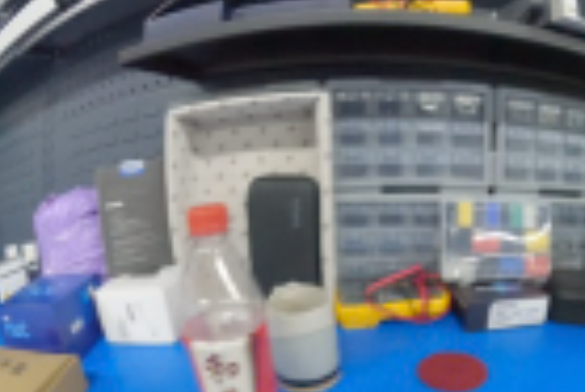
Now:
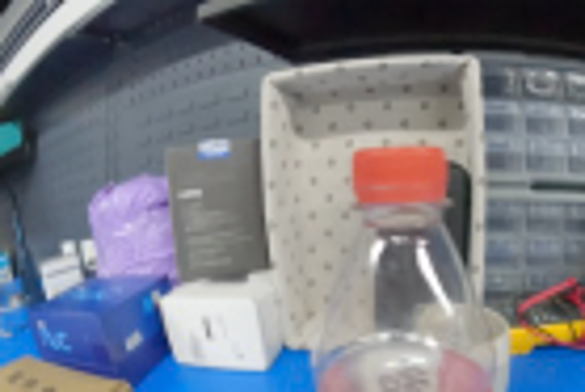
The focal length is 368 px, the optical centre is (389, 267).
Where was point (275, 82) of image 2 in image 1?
[175, 115]
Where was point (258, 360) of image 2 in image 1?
[167, 335]
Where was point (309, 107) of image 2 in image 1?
[203, 132]
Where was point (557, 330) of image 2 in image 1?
[398, 308]
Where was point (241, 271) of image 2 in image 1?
[154, 267]
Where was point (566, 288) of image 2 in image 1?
[409, 273]
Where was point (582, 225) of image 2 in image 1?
[429, 220]
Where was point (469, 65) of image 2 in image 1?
[319, 99]
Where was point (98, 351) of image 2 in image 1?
[51, 335]
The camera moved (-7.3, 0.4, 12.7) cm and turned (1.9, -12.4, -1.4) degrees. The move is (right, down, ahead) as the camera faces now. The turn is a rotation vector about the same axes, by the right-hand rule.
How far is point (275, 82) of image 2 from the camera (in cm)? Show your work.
Same point in image 1: (175, 115)
Lens distortion: too large to triangulate
Depth ≈ 37.9 cm
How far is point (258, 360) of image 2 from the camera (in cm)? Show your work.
Same point in image 1: (167, 335)
Lens distortion: too large to triangulate
Depth ≈ 41.4 cm
